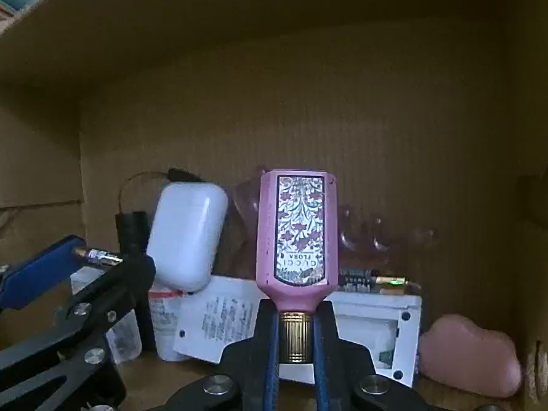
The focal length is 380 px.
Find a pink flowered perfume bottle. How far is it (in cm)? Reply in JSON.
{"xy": [298, 202], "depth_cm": 11.8}
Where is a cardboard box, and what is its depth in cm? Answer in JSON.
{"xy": [393, 24], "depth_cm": 15.9}
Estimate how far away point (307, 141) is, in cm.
17.9
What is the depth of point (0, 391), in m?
0.081
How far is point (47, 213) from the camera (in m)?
0.212
